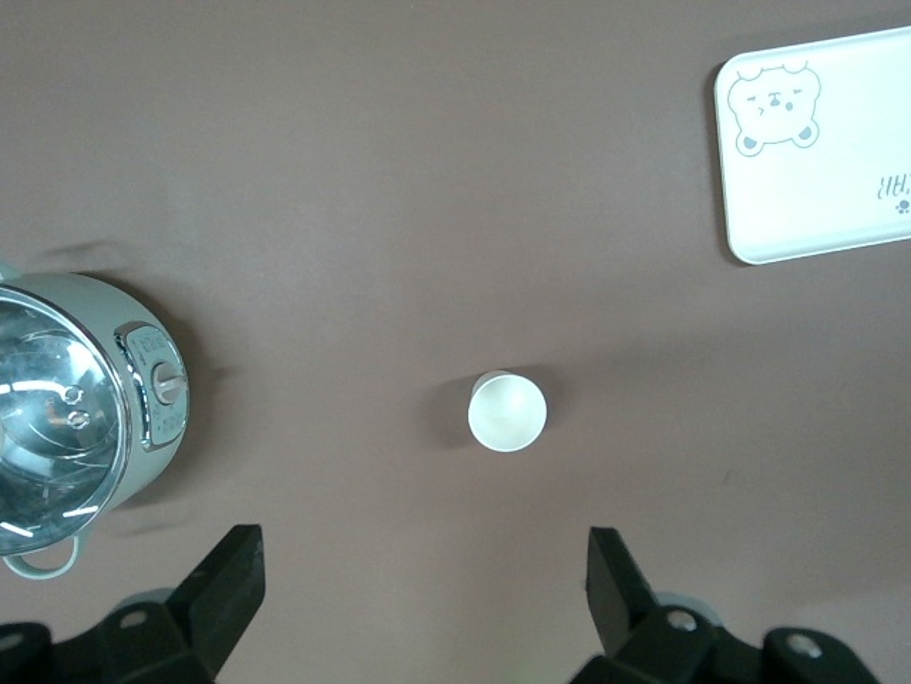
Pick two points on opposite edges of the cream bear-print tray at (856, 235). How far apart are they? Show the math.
True span: about 22.3 cm
Edge pixels: (810, 43), (829, 252)
Apparent span = sqrt((829 - 810)^2 + (252 - 43)^2) = 210 px
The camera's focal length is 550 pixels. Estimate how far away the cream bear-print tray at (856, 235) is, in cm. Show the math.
Distance = focal length * true span / apparent span = 550 * 22.3 / 210 = 58.4 cm
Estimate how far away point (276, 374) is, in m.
0.607
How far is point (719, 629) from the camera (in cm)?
10.5
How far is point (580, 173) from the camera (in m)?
0.593
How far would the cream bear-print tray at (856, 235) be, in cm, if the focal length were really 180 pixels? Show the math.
Distance = focal length * true span / apparent span = 180 * 22.3 / 210 = 19.1 cm
